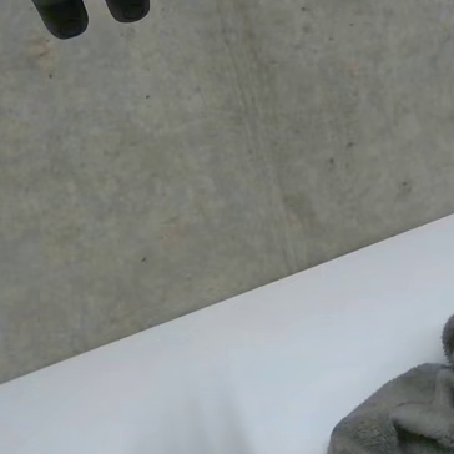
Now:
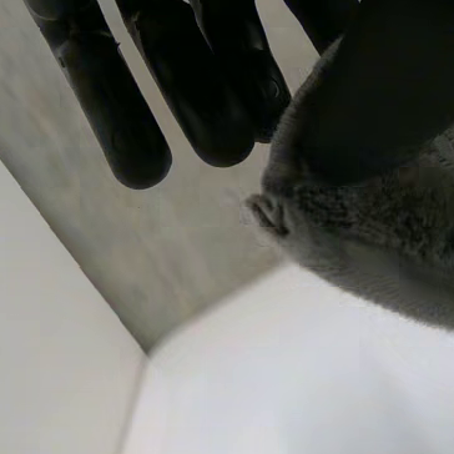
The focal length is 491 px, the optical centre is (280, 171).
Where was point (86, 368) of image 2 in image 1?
out of view
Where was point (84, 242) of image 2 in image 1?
out of view
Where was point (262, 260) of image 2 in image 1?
[69, 341]
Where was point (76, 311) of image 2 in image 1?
out of view
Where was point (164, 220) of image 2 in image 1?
out of view
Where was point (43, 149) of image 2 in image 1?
out of view
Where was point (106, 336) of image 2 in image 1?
out of view
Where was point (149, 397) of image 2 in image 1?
out of view
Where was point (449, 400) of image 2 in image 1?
out of view
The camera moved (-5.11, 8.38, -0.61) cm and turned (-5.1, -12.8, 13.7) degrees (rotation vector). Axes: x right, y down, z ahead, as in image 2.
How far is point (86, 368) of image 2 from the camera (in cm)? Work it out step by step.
Same point in image 1: out of view, so can't triangulate
Estimated depth ≈ 59.2 cm
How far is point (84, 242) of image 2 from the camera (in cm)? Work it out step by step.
Same point in image 1: out of view, so can't triangulate
Estimated depth ≈ 72.2 cm
